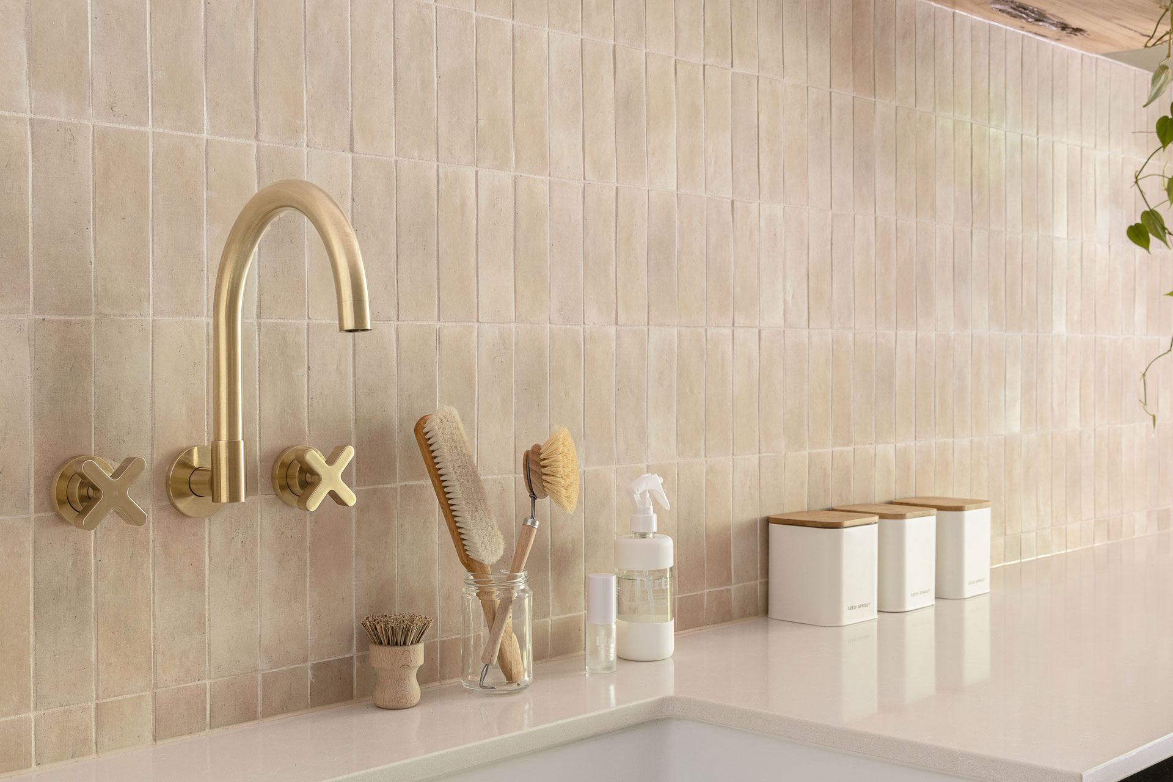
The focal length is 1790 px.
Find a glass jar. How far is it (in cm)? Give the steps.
Position in the image: (512, 639)
Edge pixels: (496, 571), (498, 692)
Span in the image = √((498 - 496)² + (692 - 571)²) = 121 px
Physical span ≈ 11.0 cm
Depth = focal length · physical span / span in the image = 1790 · 11.0 / 121 = 162.7 cm
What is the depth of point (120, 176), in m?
1.481
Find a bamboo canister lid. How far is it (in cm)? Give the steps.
Position in the image: (823, 518)
Edge pixels: (770, 518), (878, 520)
Span in the image = √((878 - 770)² + (520 - 518)²) = 108 px
Physical span ≈ 11.7 cm
Depth = focal length · physical span / span in the image = 1790 · 11.7 / 108 = 193.9 cm
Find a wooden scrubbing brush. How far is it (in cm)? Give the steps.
Position in the image: (467, 512)
Edge pixels: (437, 412), (516, 679)
Span in the image = √((516 - 437)² + (679 - 412)²) = 278 px
Physical span ≈ 25.2 cm
Depth = focal length · physical span / span in the image = 1790 · 25.2 / 278 = 162.3 cm
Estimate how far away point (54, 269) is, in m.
1.447
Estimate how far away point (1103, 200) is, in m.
2.582
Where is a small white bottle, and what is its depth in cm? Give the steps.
Position in the image: (645, 579)
Edge pixels: (645, 474), (645, 659)
Span in the image = 659 - 474 = 185 px
Physical span ≈ 18.1 cm
Depth = focal length · physical span / span in the image = 1790 · 18.1 / 185 = 175.1 cm
